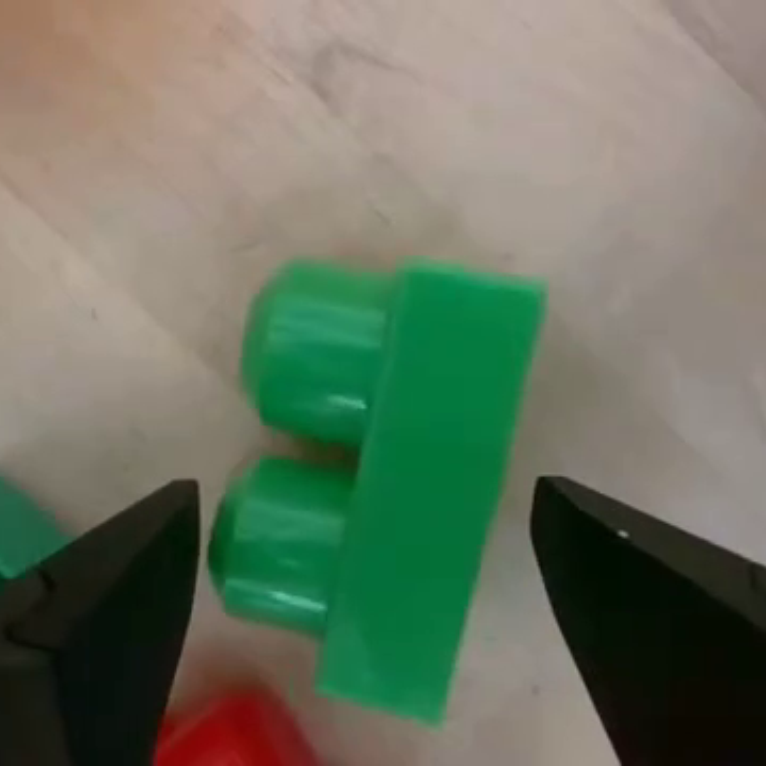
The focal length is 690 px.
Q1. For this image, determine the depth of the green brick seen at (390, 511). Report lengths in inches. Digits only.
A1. 3.6

